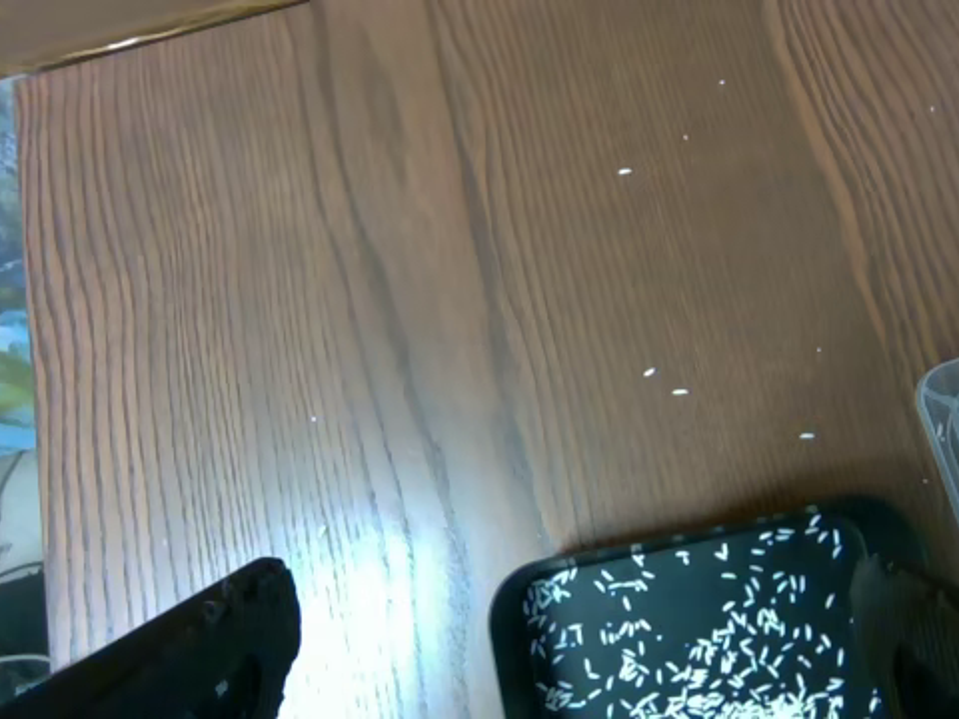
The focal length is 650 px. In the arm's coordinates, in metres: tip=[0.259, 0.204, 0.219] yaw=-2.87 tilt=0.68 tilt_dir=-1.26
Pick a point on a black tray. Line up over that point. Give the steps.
Black tray: pixel (634, 672)
Where the gripper would land: (580, 530)
Offset right in the image ≈ 0.026 m
Offset up in the image ≈ -0.064 m
Image right, in the arm's axes = (cos(yaw), sin(yaw)) = (cos(-2.87), sin(-2.87)) = (-0.963, -0.268)
Image up, in the arm's axes = (-sin(yaw), cos(yaw)) = (0.268, -0.963)
Move = offset right · image right + offset up · image up = 0.026 · (-0.963, -0.268) + (-0.064) · (0.268, -0.963) = (-0.042, 0.055) m
Target = tip + move = (0.259, 0.204) + (-0.042, 0.055) = (0.217, 0.259) m
Distance to move = √((-0.042)² + 0.055²) = 0.069 m
Already lined up (within 0.02 m)? 0.069 ≥ 0.02, so no
